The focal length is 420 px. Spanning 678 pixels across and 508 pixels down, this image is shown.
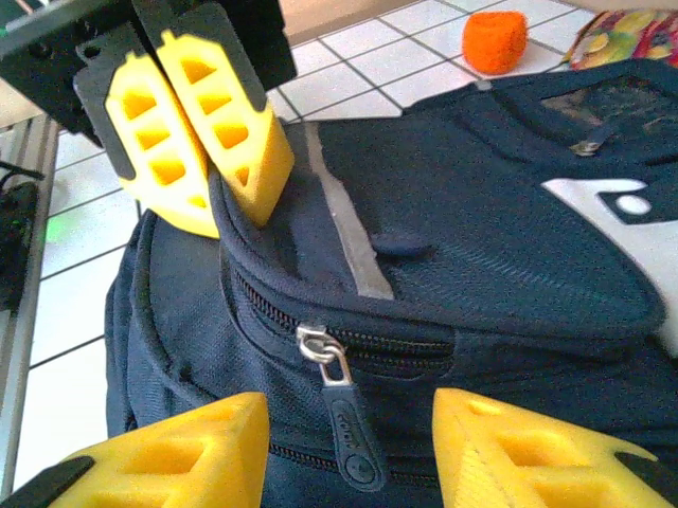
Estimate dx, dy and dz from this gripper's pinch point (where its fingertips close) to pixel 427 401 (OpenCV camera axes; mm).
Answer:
(23, 7, 26)

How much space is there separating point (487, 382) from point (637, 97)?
0.271m

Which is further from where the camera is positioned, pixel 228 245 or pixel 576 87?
pixel 576 87

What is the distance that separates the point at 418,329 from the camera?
0.109 m

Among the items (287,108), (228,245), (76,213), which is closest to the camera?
(228,245)

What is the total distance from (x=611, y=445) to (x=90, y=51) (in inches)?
6.95

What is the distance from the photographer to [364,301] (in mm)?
106

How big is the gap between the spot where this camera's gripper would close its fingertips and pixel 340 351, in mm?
16

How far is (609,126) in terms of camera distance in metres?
0.259

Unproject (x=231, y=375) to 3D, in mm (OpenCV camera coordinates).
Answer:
(-31, 34, 121)

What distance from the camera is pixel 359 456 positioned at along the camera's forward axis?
10.7cm

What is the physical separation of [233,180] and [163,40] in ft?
0.166

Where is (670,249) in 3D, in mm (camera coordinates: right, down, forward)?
(150, -4, 187)

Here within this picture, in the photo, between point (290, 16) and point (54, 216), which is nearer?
point (54, 216)

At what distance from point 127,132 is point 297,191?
6.2 centimetres

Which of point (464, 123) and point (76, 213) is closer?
point (464, 123)

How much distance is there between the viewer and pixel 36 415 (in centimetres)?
29.0

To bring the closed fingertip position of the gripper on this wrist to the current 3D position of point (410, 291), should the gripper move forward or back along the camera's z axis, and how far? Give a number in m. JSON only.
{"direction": "forward", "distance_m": 0.027}

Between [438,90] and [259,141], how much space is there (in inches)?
15.54

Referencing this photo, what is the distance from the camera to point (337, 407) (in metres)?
0.102

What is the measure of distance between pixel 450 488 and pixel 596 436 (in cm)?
2.8

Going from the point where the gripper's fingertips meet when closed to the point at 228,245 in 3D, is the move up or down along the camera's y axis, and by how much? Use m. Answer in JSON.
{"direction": "up", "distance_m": 0.038}

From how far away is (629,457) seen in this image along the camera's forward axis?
0.061m

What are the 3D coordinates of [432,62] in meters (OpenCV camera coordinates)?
(0.117, -0.243, 0.517)

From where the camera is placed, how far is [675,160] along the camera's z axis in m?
0.228

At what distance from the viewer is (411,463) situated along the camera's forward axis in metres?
0.121

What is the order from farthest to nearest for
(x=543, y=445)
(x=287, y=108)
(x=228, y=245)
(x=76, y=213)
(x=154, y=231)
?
1. (x=287, y=108)
2. (x=76, y=213)
3. (x=154, y=231)
4. (x=228, y=245)
5. (x=543, y=445)
